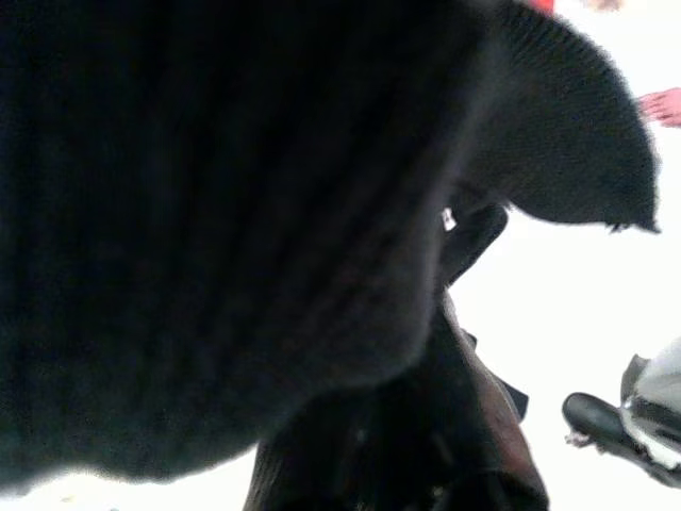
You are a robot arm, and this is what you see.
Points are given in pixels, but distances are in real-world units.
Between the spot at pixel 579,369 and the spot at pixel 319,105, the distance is 79.1 cm.
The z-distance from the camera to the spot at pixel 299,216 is 6.3 cm.
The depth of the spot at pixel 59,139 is 4.7 cm.
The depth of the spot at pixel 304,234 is 6.5 cm.
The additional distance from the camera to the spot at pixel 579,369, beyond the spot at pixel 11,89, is 66.9 cm.
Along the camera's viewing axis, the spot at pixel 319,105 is 5.6 cm out.
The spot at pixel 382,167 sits 6.4 cm from the camera.
